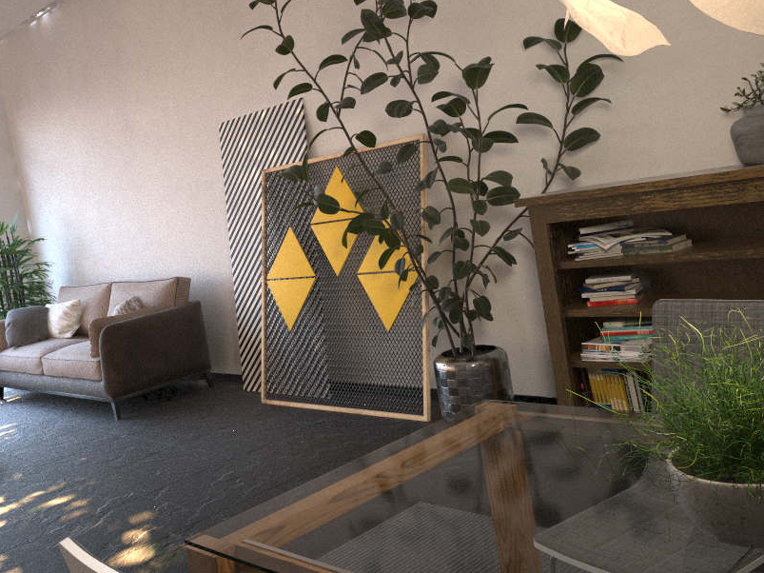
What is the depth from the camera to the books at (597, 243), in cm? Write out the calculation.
Edges: (568, 245), (643, 240)
Real size across the view ≈ 35.6 cm
Size in pixels = sqrt((643 - 568)^2 + (245 - 240)^2) = 75 px
Focal length ≈ 840 px
Distance from the camera = focal length * real size / size in pixels = 840 * 35.6 / 75 = 398.7 cm
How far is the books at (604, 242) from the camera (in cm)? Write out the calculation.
Edges: (568, 246), (640, 237)
Real size across the view ≈ 34.8 cm
Size in pixels = sqrt((640 - 568)^2 + (246 - 237)^2) = 73 px
Distance from the camera = focal length * real size / size in pixels = 840 * 34.8 / 73 = 400.4 cm
